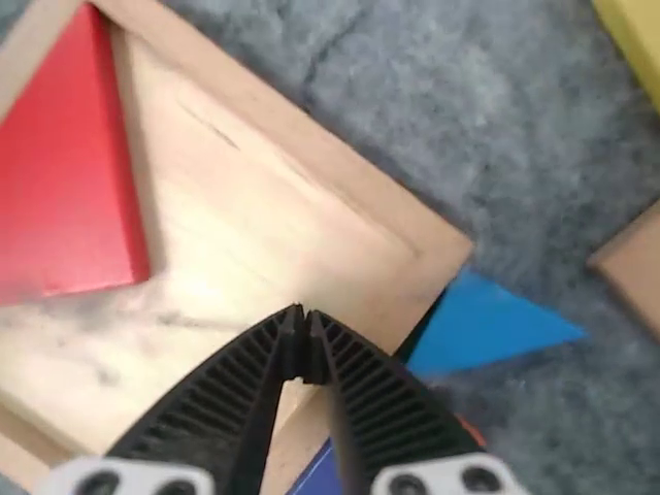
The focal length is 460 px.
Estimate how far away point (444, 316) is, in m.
0.118
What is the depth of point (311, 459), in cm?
12.1
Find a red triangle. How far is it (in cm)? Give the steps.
Location: (72, 237)
Edges: (40, 67), (75, 291)
Size in the image = √((75 - 40)² + (291 - 67)²) = 227 px
Physical size ≈ 5.7 cm
Depth = focal length · physical size / size in the image = 460 · 5.7 / 227 = 11.6 cm
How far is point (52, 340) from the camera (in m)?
0.129
